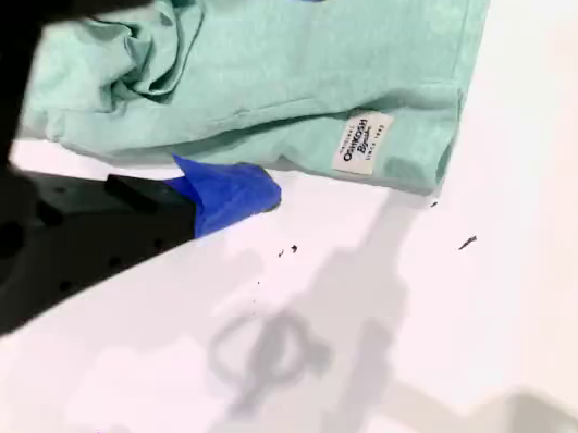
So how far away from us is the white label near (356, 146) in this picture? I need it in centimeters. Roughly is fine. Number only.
16

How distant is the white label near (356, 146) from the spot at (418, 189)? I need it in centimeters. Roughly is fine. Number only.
3

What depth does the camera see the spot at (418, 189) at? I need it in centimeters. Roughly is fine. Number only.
15

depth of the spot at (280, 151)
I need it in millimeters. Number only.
180

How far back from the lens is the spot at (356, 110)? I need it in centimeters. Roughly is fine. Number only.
17

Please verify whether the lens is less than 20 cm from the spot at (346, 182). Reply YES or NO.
YES.

